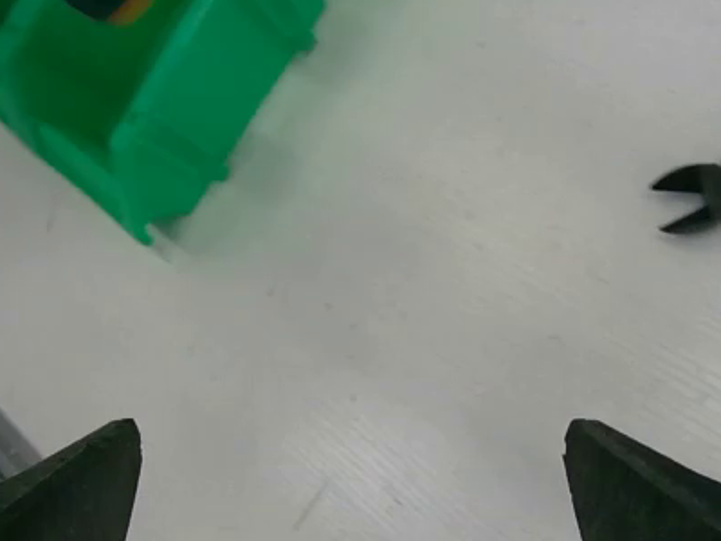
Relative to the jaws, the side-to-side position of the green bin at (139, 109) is 3.9 in to the left.
